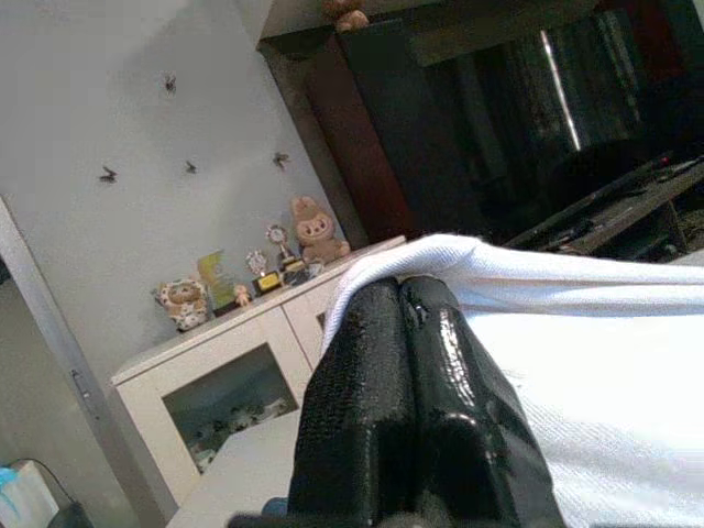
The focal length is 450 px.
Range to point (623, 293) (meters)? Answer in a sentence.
In this image, the depth of point (623, 293) is roughly 0.111 meters.
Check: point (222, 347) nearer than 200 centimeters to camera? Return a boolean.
True
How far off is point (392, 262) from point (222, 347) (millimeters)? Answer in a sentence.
The segment joining point (222, 347) and point (392, 262) has a length of 942 millimeters.
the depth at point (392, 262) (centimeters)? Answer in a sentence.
In this image, the depth of point (392, 262) is roughly 9.1 centimeters.
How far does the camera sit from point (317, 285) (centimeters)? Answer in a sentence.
The distance between the lens and point (317, 285) is 106.3 centimeters.
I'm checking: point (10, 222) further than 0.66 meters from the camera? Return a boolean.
True
